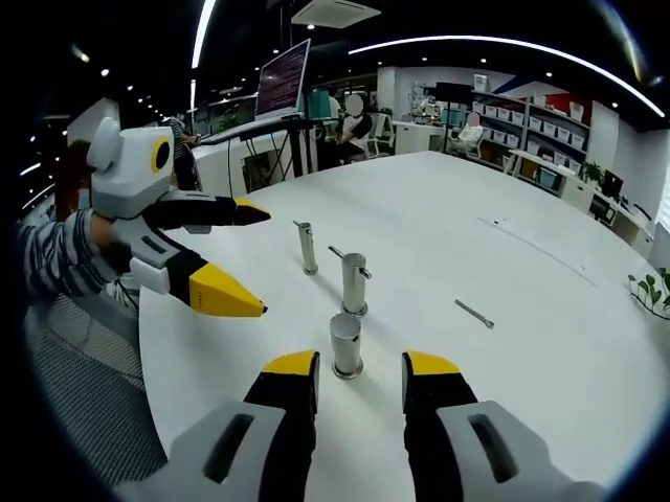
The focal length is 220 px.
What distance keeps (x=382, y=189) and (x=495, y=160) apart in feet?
16.22

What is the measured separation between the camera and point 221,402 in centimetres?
13.2

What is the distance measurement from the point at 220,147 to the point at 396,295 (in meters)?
2.05

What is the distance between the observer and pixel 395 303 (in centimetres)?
22.3

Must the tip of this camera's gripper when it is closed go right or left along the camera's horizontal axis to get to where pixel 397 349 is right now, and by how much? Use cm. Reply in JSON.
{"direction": "right", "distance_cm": 3.9}

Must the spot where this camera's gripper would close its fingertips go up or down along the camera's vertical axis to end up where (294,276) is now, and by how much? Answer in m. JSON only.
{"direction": "up", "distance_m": 0.037}

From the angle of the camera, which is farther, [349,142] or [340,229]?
[349,142]

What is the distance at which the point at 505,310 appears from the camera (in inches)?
7.99

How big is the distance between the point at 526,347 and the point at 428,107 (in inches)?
185.47

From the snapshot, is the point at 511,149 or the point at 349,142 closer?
the point at 349,142

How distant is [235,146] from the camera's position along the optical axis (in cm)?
152.1

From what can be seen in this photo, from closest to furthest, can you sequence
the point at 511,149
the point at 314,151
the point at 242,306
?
the point at 242,306 < the point at 314,151 < the point at 511,149

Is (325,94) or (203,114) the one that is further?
(203,114)

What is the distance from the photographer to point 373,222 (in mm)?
361

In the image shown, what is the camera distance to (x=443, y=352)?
0.17 metres

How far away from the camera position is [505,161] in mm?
3543

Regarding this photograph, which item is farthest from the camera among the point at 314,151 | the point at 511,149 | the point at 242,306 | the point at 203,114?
the point at 511,149

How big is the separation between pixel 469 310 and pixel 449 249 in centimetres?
11.4

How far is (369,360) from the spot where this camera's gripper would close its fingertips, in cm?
5.6

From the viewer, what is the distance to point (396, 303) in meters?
0.22

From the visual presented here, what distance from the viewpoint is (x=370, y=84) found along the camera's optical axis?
189.64 inches

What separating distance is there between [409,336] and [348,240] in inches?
6.77

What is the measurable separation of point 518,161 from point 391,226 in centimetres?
424.9

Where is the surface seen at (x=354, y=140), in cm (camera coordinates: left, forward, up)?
(-6.0, 220.2, 126.2)

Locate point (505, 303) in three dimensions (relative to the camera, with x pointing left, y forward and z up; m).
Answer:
(-0.185, 0.210, -0.057)

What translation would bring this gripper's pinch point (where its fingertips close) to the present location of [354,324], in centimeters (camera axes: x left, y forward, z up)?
(0.1, 0.2, 2.1)

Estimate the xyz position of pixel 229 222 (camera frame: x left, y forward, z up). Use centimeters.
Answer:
(12.6, 20.9, 3.5)
